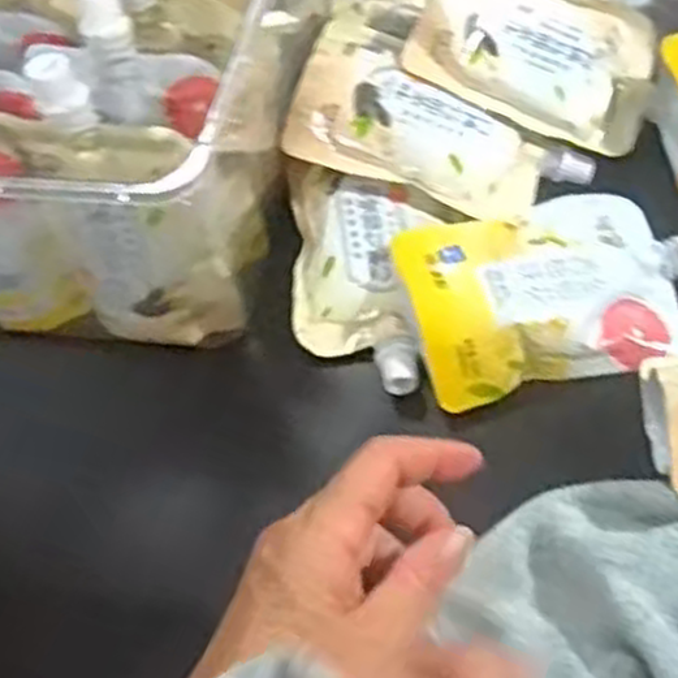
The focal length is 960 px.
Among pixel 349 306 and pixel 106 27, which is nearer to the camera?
pixel 106 27

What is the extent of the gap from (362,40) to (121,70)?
0.137 meters

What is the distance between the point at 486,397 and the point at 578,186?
12.8 cm

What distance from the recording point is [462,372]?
1.398 ft

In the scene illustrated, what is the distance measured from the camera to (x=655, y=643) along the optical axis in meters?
0.339

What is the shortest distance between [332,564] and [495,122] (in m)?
0.247

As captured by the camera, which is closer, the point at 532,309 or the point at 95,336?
the point at 532,309

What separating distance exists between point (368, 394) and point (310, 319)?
4.5 cm

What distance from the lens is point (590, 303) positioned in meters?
0.433

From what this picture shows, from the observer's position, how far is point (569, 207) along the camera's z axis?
18.30 inches

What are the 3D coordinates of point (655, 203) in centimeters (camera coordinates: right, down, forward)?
(16.1, -6.9, 47.3)

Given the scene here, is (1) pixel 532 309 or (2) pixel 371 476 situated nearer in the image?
(2) pixel 371 476

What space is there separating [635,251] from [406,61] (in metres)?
0.148

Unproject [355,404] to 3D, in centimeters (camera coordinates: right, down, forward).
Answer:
(0.9, 3.0, 46.2)

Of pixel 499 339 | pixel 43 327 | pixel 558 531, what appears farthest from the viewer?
pixel 43 327

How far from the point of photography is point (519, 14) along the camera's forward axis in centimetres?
47.8

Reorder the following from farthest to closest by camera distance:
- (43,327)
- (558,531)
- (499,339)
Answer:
(43,327)
(499,339)
(558,531)

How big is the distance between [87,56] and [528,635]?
11.36 inches

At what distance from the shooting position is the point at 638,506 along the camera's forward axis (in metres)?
0.388

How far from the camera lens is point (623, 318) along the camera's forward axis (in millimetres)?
436

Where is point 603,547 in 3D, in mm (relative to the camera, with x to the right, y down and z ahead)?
(103, 80, 371)

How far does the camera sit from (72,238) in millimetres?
428

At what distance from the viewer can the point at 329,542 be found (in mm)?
328
